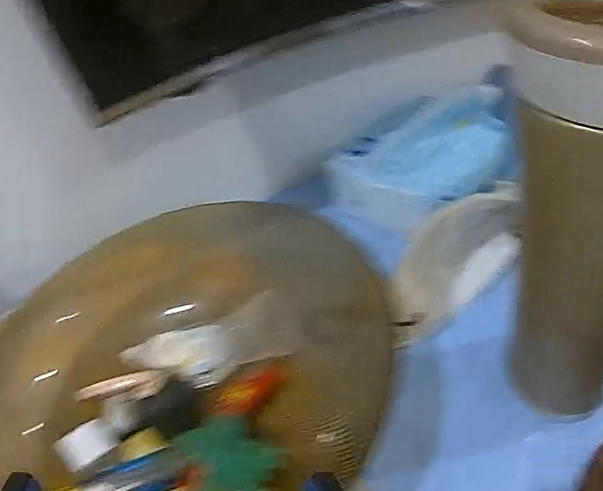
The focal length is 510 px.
> Need depth of the surface at (114, 143) from the camera. In cm, please. No need to be exact.
41cm
> Need depth of the surface at (103, 428) from the camera. In cm, please. No need to be exact.
28cm
> How far does the surface at (459, 406) sit from the surface at (25, 444) (cm)? No need to be exact.
28cm
> Is the surface at (310, 155) less than 24cm from the camera? Write 1 for yes and 0 for no.
0
> closer one? the surface at (520, 462) / the surface at (128, 195)
The surface at (520, 462)
> What's the camera depth reading for the surface at (25, 444) (cm)? No need to be exact.
28cm
> Check: the surface at (459, 406) nearer than 15cm to camera? Write 1 for yes and 0 for no.
0
> The surface at (103, 428) is how far from the surface at (128, 195) (cm)? No need to be exact.
23cm
